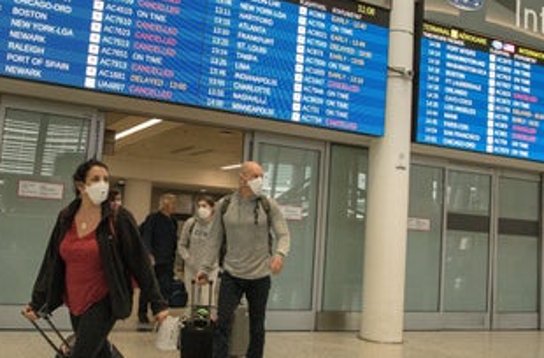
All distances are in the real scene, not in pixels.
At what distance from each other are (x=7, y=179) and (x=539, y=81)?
6.69m

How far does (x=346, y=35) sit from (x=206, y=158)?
10879 mm

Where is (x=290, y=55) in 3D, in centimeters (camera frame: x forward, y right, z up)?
(742, 18, 131)

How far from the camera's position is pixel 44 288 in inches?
142

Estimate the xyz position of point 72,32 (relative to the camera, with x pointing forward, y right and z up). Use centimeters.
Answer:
(613, -181, 133)

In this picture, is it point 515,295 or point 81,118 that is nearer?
point 81,118

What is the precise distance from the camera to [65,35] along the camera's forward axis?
240 inches

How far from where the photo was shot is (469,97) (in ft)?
28.7

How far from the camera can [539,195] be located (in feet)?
35.8

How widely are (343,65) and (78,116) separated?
2.93 m

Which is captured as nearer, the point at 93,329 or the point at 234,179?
the point at 93,329

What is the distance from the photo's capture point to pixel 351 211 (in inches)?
357

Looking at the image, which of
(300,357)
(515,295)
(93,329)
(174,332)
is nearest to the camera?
(93,329)

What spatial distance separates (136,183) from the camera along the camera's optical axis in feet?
59.2

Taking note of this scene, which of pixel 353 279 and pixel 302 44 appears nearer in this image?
pixel 302 44

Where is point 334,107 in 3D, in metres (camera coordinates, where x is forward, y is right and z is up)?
(7.73, 0.65, 0.78)

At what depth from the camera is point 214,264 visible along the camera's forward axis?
5031mm

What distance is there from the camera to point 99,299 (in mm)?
3437

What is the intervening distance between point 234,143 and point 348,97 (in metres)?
8.62

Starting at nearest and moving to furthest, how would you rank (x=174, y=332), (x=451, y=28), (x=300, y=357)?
(x=174, y=332) < (x=300, y=357) < (x=451, y=28)

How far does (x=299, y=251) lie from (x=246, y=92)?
2.33 metres

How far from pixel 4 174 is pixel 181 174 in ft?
38.9

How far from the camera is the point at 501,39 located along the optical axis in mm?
9084
